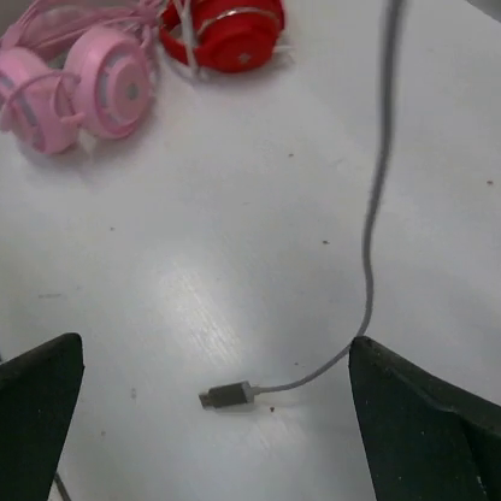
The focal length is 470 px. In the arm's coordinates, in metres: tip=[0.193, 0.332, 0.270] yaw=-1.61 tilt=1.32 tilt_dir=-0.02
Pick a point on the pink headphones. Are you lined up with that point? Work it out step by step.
Pink headphones: at (102, 90)
Going straight down, the gripper lands at: (256, 447)
Offset right in the image ≈ -0.135 m
Offset up in the image ≈ 0.314 m
Image right, in the arm's axes = (cos(yaw), sin(yaw)) = (cos(-1.61), sin(-1.61)) = (-0.039, -0.999)
Image up, in the arm's axes = (-sin(yaw), cos(yaw)) = (0.999, -0.039)
Move = offset right × image right + offset up × image up = -0.135 × (-0.039, -0.999) + 0.314 × (0.999, -0.039) = (0.319, 0.123) m
New position = tip + move = (0.193, 0.332) + (0.319, 0.123) = (0.512, 0.455) m
Distance to move = √(0.319² + 0.123²) = 0.342 m
Lined up (within 0.02 m)? 0.342 ≥ 0.02, so no
